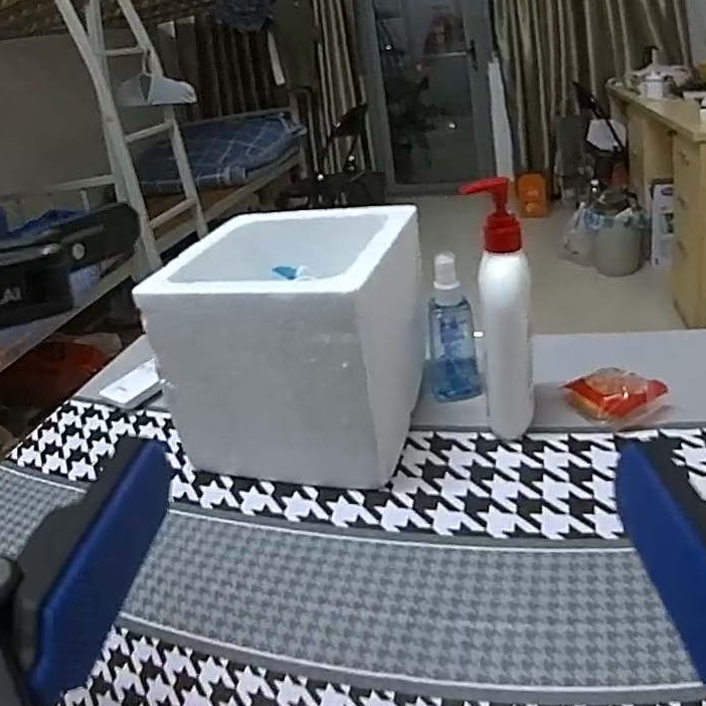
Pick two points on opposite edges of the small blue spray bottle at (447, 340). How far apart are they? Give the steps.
Actual span ≈ 13.0 cm
Edge pixels: (436, 255), (456, 402)
Span in pixels = √((456 − 436)² + (402 − 255)²) = 148 px
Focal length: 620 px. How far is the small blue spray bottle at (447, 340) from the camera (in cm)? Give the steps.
Depth = focal length × actual span / span in pixels = 620 × 13.0 / 148 = 54.5 cm
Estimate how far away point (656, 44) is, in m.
3.353
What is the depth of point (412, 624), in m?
0.312
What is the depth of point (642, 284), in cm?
245.5
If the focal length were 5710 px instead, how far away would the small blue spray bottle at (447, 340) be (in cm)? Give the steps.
Depth = focal length × actual span / span in pixels = 5710 × 13.0 / 148 = 501.6 cm
